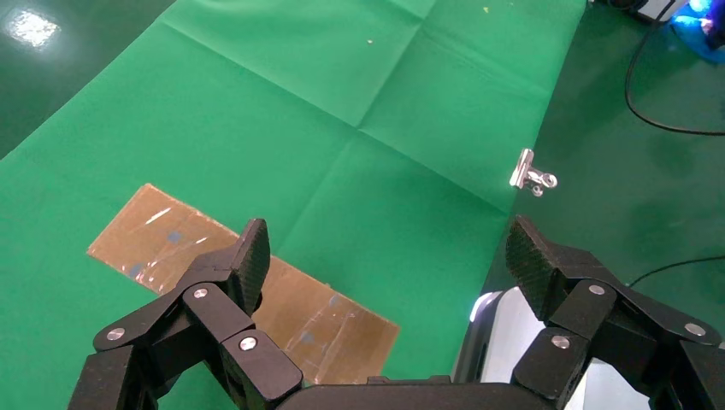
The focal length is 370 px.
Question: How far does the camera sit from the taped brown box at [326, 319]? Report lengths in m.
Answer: Roughly 0.45 m.

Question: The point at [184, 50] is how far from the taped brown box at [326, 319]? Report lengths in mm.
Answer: Roughly 441 mm.

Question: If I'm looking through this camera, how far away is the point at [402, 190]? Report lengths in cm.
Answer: Roughly 55 cm.

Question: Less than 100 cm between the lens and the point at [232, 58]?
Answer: Yes.

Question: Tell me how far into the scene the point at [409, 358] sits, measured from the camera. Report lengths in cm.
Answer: Roughly 47 cm.

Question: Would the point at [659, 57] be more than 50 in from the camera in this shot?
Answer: Yes.

